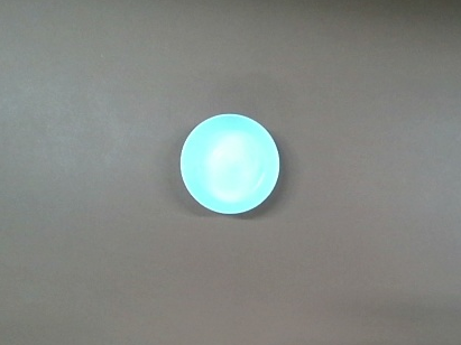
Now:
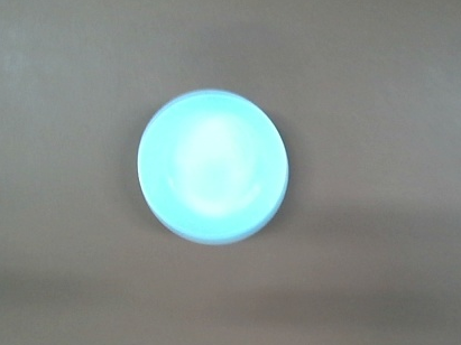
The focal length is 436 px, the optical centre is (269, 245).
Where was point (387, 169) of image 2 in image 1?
[352, 170]
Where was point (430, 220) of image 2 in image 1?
[385, 207]
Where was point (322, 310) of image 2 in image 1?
[308, 274]
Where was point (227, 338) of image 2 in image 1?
[237, 293]
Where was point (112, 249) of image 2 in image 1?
[158, 224]
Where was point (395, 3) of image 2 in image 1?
[353, 60]
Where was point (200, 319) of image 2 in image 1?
[218, 278]
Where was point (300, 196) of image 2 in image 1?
[290, 189]
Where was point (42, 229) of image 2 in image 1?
[111, 209]
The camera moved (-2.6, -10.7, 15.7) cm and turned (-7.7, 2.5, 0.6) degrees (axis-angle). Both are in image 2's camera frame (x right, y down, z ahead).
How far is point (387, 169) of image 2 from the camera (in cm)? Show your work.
Same point in image 1: (352, 170)
Lens distortion: small
Without the rotation = (352, 170) rotated by (7.7, -2.5, -0.6) degrees = (334, 108)
Disparity in y = 108 − 169 = -61 px
Pixels from centre = 108 − 245 = -137 px
Depth = (focal length × move down − pixels from centre × move ahead) ÷ disparity = (436 × (-10.7) − (-137) × 15.7) ÷ (-61) = (-4665.2 − (-2150.9)) ÷ (-61) = -2514.3 ÷ (-61) = 41.2 cm
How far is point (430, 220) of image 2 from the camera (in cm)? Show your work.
Same point in image 1: (385, 207)
Lens distortion: small
Without the rotation = (385, 207) rotated by (7.7, -2.5, -0.6) degrees = (366, 146)
Disparity in y = 146 − 220 = -74 px
Pixels from centre = 146 − 245 = -99 px
Depth = (focal length × move down − pixels from centre × move ahead) ÷ disparity = (436 × (-10.7) − (-99) × 15.7) ÷ (-74) = (-4665.2 − (-1554.3)) ÷ (-74) = -3110.9 ÷ (-74) = 42.0 cm
